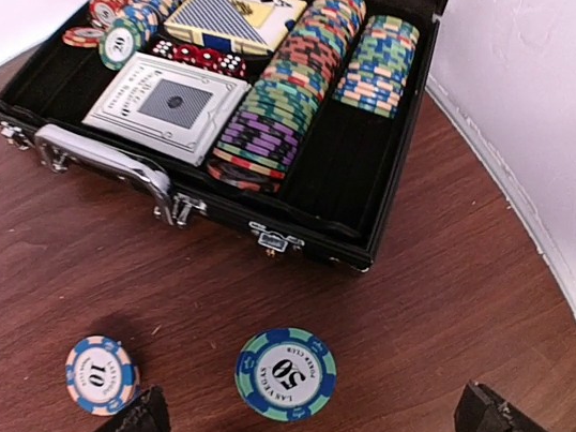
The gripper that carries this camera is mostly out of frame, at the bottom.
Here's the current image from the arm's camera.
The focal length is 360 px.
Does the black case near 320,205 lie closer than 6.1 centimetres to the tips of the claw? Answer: Nope
